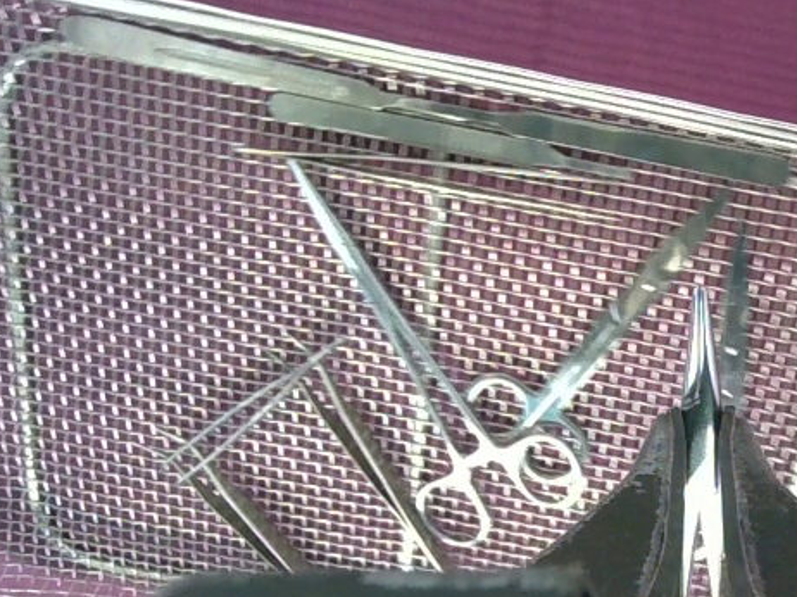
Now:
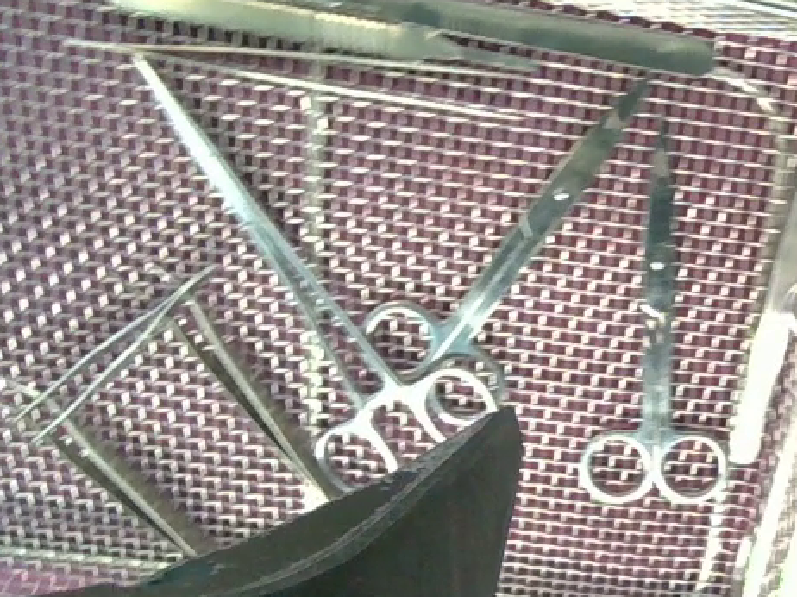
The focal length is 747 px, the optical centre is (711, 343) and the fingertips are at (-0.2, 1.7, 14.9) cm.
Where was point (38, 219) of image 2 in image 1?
[197, 293]
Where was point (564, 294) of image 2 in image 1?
[645, 371]
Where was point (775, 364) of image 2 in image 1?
out of view
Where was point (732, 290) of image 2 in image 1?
out of view
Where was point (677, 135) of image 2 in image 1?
[754, 236]
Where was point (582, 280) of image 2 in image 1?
[661, 360]
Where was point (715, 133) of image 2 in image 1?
[788, 235]
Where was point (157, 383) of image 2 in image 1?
[283, 436]
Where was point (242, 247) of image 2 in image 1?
[364, 321]
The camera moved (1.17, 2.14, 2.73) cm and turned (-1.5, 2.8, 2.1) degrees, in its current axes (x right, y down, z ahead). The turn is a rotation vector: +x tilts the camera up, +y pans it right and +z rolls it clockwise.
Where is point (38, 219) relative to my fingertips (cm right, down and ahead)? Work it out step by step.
Same point in image 1: (197, 293)
Lens distortion: small
With the camera's turn undone = (197, 293) rotated by (1.5, -2.8, -2.1) degrees = (138, 291)
Shift in x = 138 - 38 = 100 px
Pixels from centre = 138 - 711 = -573 px
Depth = (focal length * move right - pixels from centre * move ahead) / shift = (747 * 1.17 - (-573) * 2.73) / 100 = (873.99 - (-1564.29)) / 100 = 2438.28 / 100 = 24.4 cm
Right of the camera ~ -22.3 cm
Down from the camera ~ -4.1 cm
From the fingertips = (right, down, depth) - fingertips = (-22.3, -4.1, 24.4) - (-0.2, 1.7, 14.9) = (-22.1, -5.8, 9.5) cm
Between the fingers? no
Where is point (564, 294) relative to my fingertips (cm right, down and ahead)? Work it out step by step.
Same point in image 1: (645, 371)
Lens distortion: small
With the camera's turn undone = (645, 371) rotated by (1.5, -2.8, -2.1) degrees = (609, 355)
Shift in y = 355 - 294 = 61 px
Pixels from centre = 355 - 343 = 12 px
Depth = (focal length * move down - pixels from centre * move ahead) / shift = (747 * 2.14 - 12 * 2.73) / 61 = (1598.58 - 32.76) / 61 = 1565.82 / 61 = 25.7 cm
Right of the camera = (x - centre x) * depth / focal length = (564 - 711) * 25.7 / 747 = -5.1 cm
Down from the camera = (y - centre y) * depth / focal length = (294 - 343) * 25.7 / 747 = -1.7 cm
From the fingertips = (right, down, depth) - fingertips = (-5.1, -1.7, 25.7) - (-0.2, 1.7, 14.9) = (-4.9, -3.4, 10.8) cm
Between the fingers? no
